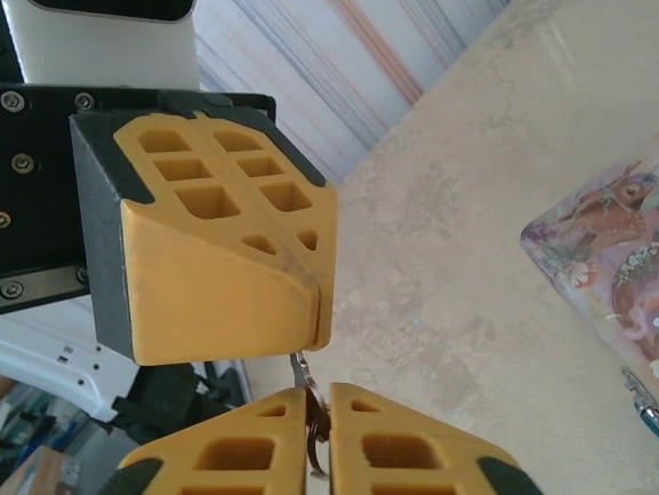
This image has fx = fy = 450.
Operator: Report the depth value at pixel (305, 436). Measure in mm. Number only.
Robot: 71
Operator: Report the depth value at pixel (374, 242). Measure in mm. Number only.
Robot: 565
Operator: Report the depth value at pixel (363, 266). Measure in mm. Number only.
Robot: 551
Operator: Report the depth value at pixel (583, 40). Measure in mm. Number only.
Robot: 520
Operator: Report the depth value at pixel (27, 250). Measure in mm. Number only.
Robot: 122
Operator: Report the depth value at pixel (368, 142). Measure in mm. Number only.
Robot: 775
